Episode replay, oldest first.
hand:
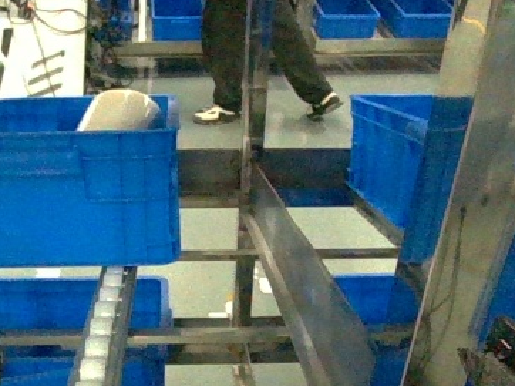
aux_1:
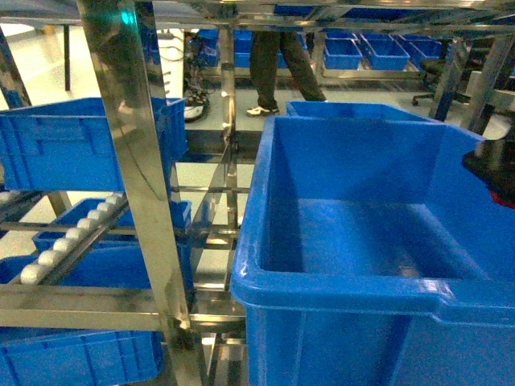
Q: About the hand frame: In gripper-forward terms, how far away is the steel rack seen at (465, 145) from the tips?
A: About 16.1 cm
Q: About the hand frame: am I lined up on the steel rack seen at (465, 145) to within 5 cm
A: No
